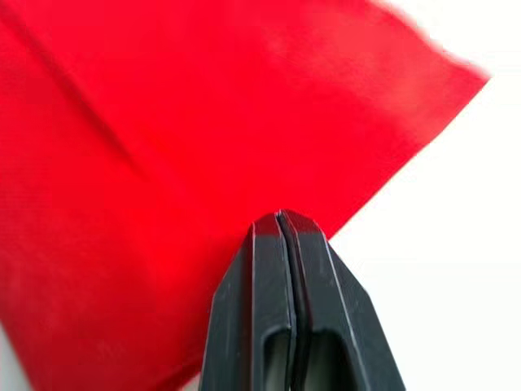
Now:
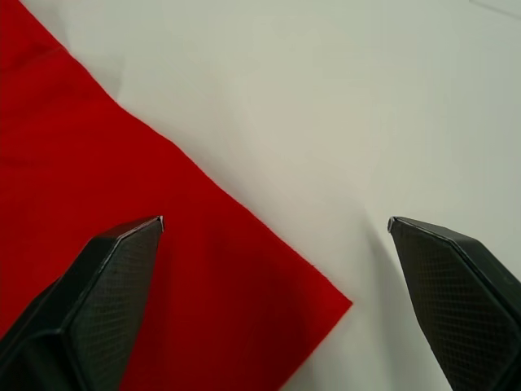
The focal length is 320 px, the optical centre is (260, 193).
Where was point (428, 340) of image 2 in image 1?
on the gripper
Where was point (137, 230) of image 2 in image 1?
on the gripper
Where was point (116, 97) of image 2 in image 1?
out of view
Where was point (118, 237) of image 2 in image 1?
on the gripper
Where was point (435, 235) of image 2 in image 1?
on the gripper
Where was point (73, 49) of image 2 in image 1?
out of view
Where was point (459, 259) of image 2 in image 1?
on the gripper
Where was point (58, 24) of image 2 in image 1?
out of view
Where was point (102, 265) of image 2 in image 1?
on the gripper
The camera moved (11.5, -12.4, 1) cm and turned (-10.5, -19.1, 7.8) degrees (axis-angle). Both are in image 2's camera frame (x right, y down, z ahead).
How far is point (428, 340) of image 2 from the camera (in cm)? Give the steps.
In image 1: it moves with the camera, so can't triangulate
Depth ≈ 7.9 cm
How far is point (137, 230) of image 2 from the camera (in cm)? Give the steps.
In image 1: it moves with the camera, so can't triangulate
Depth ≈ 8.0 cm
